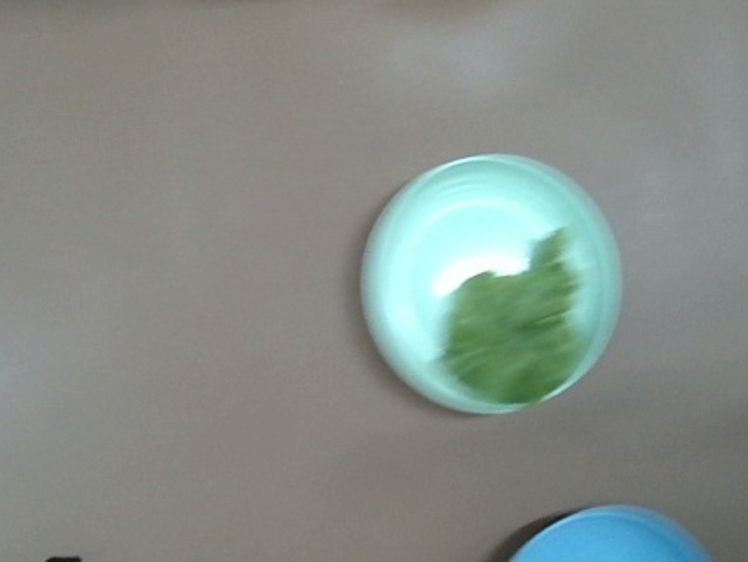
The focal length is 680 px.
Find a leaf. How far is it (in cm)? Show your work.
Location: (513, 348)
Opposite edges: (449, 369), (573, 301)
Span in pixels = √((573 − 449)² + (369 − 301)²) = 141 px
True span ≈ 11.4 cm
Depth = focal length × true span ÷ span in pixels = 680 × 11.4 ÷ 141 = 55.0 cm
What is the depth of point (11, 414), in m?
0.50
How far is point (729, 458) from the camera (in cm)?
56.9
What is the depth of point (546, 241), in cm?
54.3
